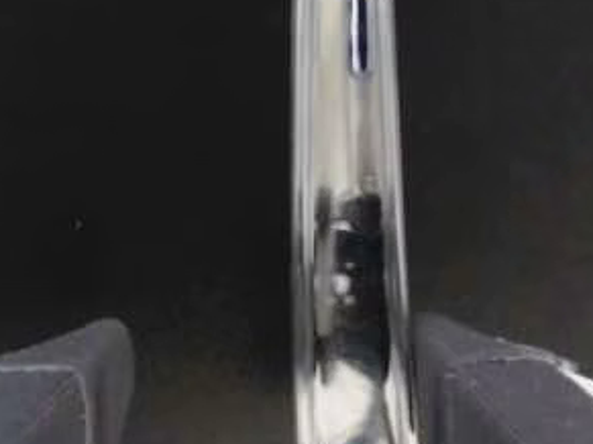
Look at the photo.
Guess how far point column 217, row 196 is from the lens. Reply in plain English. Measured from the camera, point column 217, row 196 is 17.1 cm away.
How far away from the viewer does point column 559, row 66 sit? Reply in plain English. As far as I can tell, point column 559, row 66 is 17.5 cm from the camera.
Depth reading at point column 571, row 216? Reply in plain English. Point column 571, row 216 appears at a camera distance of 18.1 cm.
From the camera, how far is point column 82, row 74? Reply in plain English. Point column 82, row 74 sits 16.4 cm from the camera.
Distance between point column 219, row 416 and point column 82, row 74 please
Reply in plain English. The vector from point column 219, row 416 to point column 82, row 74 has a length of 5.1 cm.
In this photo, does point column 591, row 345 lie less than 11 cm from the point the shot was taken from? No.
